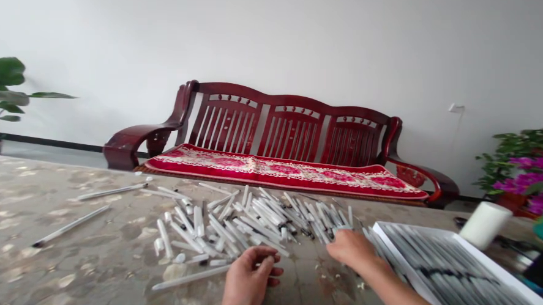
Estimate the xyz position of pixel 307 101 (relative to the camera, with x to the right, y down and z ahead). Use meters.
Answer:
(0.277, -0.534, 1.425)

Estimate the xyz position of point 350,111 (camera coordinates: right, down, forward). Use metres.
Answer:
(0.637, -0.446, 1.476)

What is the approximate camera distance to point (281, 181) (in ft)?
3.363

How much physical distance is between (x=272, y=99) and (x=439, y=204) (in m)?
1.347

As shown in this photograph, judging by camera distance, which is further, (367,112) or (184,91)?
(367,112)

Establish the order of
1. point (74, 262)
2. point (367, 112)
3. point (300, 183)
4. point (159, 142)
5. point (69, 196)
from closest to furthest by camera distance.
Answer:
point (74, 262) < point (69, 196) < point (300, 183) < point (159, 142) < point (367, 112)

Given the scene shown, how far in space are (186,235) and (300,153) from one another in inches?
45.25

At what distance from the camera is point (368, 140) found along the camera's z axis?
1570 mm

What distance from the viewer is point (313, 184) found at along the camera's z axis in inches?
41.88

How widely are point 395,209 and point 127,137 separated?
45.80 inches

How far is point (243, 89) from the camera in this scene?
136.9 centimetres

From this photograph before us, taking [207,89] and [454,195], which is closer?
[454,195]

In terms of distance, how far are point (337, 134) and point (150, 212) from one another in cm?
134.4

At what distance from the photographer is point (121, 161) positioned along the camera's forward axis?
0.913 metres

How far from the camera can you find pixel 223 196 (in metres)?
0.629

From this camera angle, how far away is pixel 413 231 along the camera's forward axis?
58.0 centimetres

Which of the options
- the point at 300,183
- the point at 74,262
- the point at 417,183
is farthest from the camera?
the point at 417,183

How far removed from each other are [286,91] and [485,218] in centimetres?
141.3

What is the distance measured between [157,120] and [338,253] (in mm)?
1578

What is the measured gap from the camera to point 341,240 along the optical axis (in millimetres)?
443

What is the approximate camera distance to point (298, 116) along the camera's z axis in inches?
56.49

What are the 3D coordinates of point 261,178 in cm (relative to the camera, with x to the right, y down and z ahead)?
(-5.1, 16.4, 101.2)

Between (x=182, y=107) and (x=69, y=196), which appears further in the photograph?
(x=182, y=107)
